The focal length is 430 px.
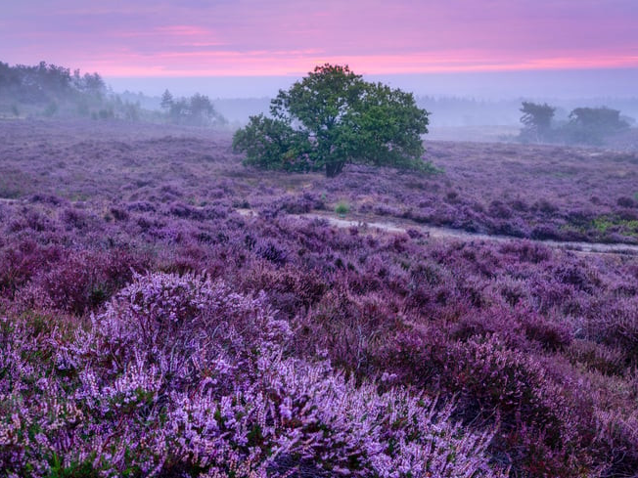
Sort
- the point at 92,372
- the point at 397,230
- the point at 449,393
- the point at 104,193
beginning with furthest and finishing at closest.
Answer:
the point at 104,193, the point at 397,230, the point at 449,393, the point at 92,372

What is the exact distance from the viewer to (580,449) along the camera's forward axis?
2.98 metres

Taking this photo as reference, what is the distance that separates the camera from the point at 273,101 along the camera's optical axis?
3167 cm

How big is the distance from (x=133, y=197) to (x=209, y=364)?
753 inches

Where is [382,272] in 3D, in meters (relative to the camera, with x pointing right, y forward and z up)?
(1.16, 8.02, -0.61)

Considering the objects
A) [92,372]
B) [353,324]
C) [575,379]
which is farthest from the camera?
[353,324]

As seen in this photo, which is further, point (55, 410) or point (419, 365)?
point (419, 365)

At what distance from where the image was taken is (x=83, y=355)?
9.05ft

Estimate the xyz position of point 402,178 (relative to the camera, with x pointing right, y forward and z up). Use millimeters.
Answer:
(5797, 30304, 4220)

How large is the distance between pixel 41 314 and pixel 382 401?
297 centimetres

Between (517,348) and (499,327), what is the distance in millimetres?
452

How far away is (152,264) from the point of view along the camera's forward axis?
5.83 meters

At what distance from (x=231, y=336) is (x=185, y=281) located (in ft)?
3.95

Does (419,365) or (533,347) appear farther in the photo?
(533,347)

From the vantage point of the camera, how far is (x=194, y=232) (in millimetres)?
10010

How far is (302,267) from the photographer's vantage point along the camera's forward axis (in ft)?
23.8

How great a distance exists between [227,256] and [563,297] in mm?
6187

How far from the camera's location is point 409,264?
30.2 feet

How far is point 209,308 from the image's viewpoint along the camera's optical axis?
3.75 metres

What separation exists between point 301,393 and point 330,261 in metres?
6.02

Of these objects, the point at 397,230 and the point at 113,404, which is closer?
the point at 113,404

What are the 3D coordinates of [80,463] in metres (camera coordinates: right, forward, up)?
(-0.98, 1.75, -0.93)

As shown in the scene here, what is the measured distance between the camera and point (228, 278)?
5.64m
